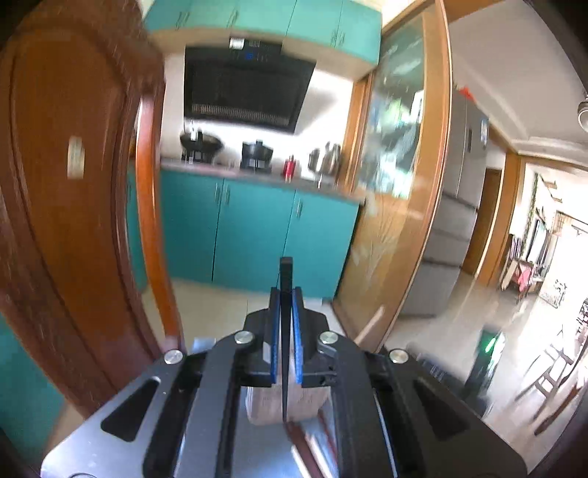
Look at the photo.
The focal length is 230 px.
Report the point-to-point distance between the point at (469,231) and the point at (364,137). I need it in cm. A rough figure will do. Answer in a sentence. The direct distance between the point at (469,231) and the point at (364,137) works out to 110 centimeters.
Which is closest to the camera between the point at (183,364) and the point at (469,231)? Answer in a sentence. Comparing the point at (183,364) with the point at (469,231), the nearer to the camera is the point at (183,364).
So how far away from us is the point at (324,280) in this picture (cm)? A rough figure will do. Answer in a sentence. The range from the camera to the point at (324,280) is 146 centimeters.
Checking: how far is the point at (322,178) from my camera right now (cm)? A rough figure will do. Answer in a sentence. The point at (322,178) lies at roughly 170 centimeters from the camera.
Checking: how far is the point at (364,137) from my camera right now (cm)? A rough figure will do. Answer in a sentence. The distance between the lens and the point at (364,137) is 148 centimeters.
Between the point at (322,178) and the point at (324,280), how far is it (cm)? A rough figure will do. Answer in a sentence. The point at (322,178) lies at a distance from the point at (324,280) of about 77 centimeters.
